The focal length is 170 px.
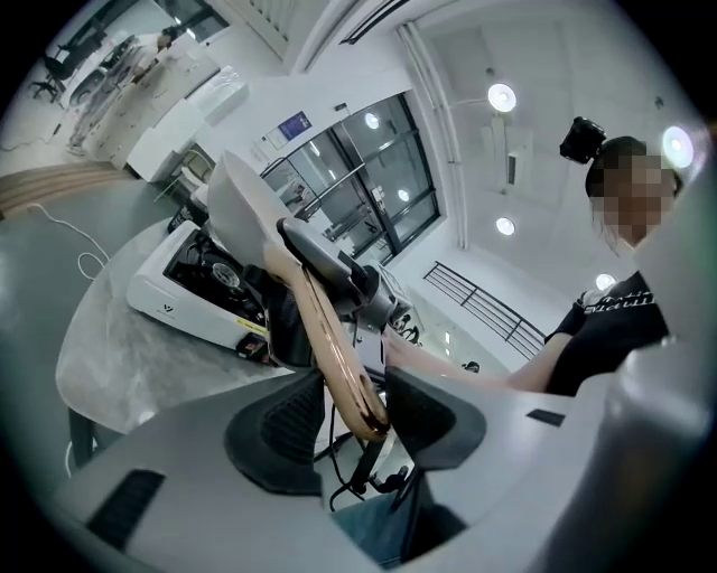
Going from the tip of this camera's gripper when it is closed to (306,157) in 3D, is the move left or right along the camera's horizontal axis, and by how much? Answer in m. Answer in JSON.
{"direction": "left", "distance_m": 0.771}

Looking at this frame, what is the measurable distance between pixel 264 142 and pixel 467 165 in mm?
4230

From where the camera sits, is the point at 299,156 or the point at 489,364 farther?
the point at 489,364

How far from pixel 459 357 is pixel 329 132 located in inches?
242.71

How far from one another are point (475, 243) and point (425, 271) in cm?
190.5

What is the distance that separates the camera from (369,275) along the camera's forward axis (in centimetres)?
19.0

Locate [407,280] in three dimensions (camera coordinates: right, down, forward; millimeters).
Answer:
(1562, -187, 4768)

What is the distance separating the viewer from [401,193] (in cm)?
357.9

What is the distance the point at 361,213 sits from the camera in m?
3.342

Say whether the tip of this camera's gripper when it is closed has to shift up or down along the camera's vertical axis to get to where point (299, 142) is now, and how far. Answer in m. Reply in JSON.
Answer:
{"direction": "up", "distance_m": 2.153}

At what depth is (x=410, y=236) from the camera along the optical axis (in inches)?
175.40

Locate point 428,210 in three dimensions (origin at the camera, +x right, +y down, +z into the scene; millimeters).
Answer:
(2097, -2124, 4263)

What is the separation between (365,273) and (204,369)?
0.291m

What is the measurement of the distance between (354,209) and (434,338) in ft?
14.825

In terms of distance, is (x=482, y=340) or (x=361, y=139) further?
(x=482, y=340)

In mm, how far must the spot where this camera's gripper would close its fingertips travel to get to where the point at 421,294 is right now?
4989

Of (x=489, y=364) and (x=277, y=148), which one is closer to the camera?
(x=277, y=148)

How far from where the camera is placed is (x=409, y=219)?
413.0cm

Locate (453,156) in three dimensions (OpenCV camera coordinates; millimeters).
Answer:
(2203, -2895, 2859)

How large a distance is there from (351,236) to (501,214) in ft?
12.371

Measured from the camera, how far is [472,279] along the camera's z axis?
4.136 metres

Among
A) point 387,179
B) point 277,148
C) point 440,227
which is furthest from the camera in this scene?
point 440,227

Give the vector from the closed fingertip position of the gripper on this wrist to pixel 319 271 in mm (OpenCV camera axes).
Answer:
(-37, -67, 36)

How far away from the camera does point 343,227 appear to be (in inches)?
131.57

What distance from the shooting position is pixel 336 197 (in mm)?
2946

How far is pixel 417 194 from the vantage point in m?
3.796

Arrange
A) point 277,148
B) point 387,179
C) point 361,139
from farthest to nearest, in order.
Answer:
point 387,179 → point 361,139 → point 277,148
